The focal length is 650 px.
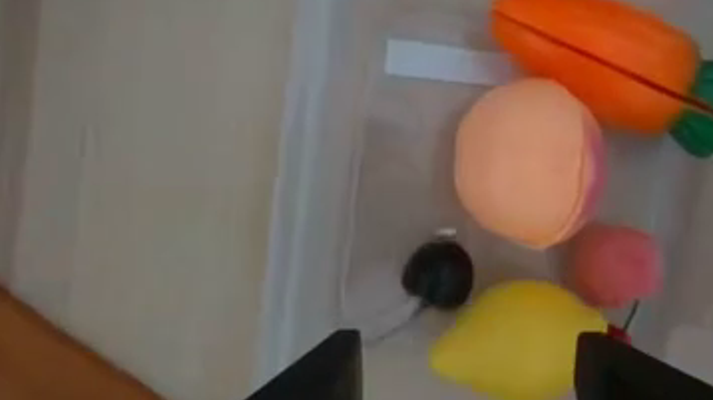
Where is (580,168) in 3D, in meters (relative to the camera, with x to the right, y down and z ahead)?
(0.069, -0.010, 0.196)

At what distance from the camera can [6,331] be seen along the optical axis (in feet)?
0.763

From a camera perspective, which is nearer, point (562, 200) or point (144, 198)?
point (562, 200)

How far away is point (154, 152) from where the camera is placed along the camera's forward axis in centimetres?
23.5

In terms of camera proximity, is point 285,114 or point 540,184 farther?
point 285,114

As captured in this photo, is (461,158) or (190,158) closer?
(461,158)

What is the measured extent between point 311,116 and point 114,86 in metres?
0.068

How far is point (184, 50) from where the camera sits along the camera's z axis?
0.766 feet

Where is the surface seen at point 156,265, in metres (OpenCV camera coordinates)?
(-0.071, 0.024, 0.237)

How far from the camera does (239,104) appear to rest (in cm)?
23.5

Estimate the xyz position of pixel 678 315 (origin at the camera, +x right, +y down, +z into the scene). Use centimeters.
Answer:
(13.1, 4.7, 25.0)

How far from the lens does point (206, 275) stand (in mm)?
238

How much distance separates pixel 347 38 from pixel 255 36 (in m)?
0.032

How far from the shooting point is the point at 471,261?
240 millimetres

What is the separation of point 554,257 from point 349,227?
0.260 feet

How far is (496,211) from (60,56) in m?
0.156

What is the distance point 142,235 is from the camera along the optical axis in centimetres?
23.6

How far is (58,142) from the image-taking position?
0.765ft

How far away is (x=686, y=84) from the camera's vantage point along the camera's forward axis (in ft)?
0.669

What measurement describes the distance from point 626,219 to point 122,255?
19.0cm

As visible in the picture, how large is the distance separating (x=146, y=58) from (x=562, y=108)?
14.1 centimetres
